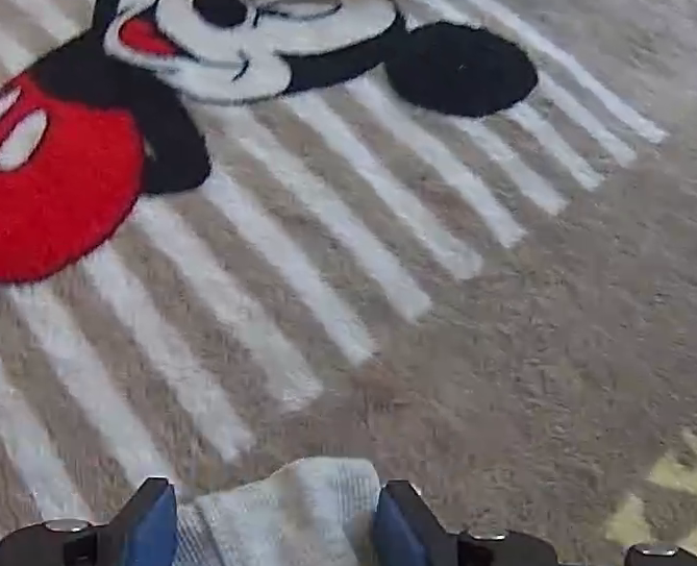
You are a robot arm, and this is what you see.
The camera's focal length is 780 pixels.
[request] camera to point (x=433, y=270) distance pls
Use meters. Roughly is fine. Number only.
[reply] 0.24
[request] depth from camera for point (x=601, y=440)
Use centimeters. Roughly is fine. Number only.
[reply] 21
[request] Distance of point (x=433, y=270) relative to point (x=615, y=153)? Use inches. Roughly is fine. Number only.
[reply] 4
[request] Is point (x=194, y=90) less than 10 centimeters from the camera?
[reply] no
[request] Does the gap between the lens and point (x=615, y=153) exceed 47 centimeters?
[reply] no
